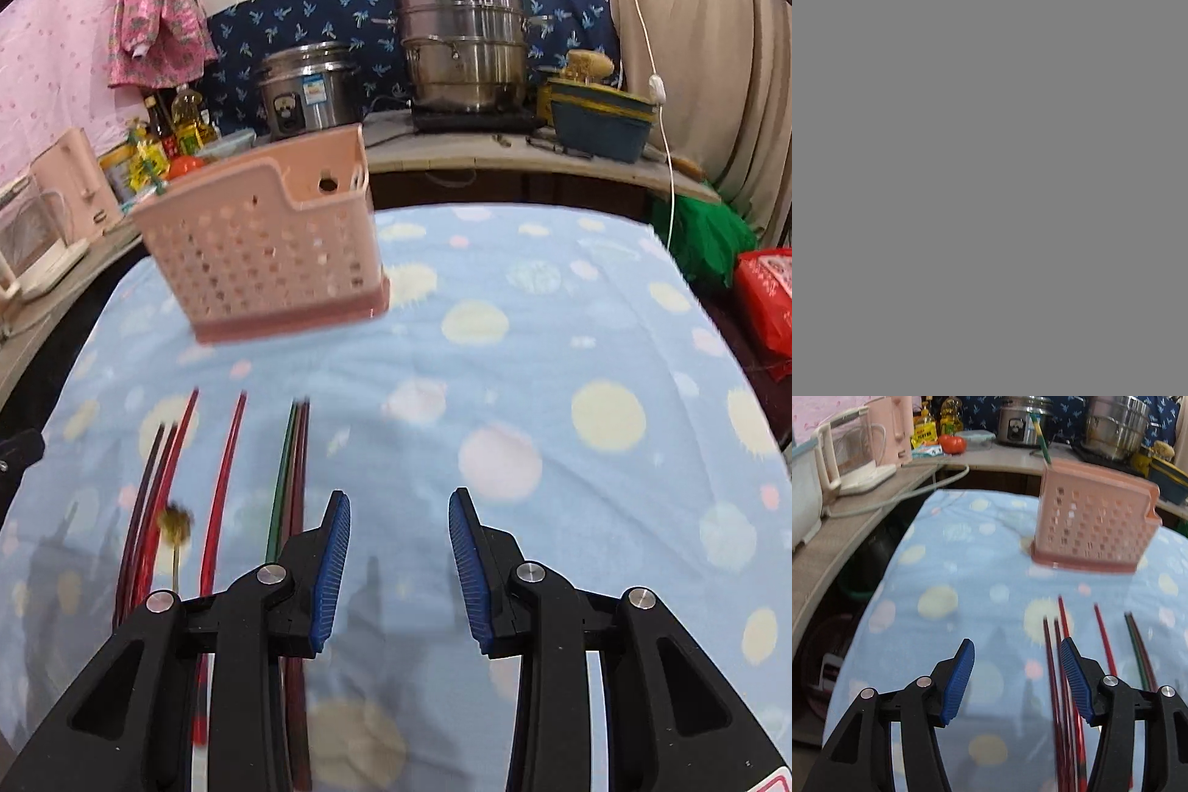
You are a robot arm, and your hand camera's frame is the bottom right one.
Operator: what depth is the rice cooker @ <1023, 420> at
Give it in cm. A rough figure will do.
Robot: It's 59 cm away.
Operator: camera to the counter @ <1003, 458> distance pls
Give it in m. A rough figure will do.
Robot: Looks like 0.59 m.
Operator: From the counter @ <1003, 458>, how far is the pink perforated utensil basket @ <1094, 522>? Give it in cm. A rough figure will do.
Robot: Somewhere around 53 cm.
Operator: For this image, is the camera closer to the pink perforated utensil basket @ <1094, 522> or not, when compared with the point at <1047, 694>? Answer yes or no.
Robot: no
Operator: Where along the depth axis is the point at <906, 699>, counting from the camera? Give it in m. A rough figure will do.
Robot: Its depth is about 0.07 m.
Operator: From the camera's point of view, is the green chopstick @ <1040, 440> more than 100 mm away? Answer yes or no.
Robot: yes
